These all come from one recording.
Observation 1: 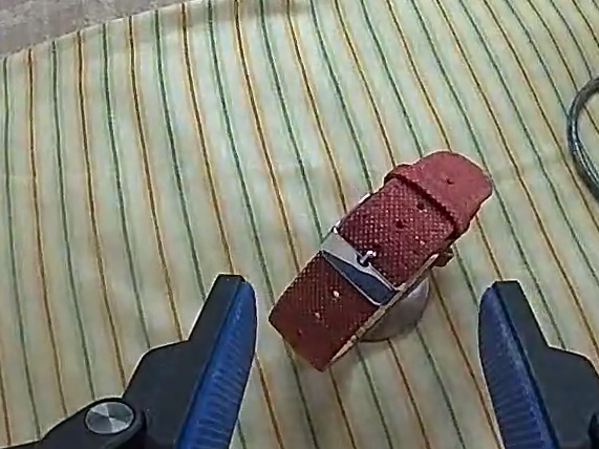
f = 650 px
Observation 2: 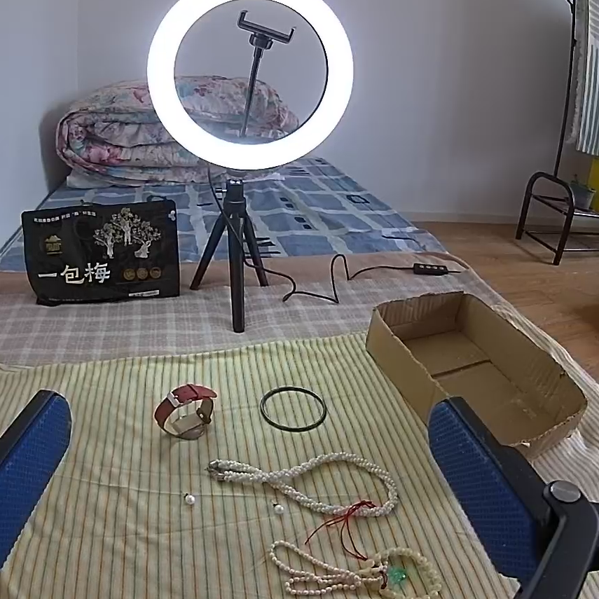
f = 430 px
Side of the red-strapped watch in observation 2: left.
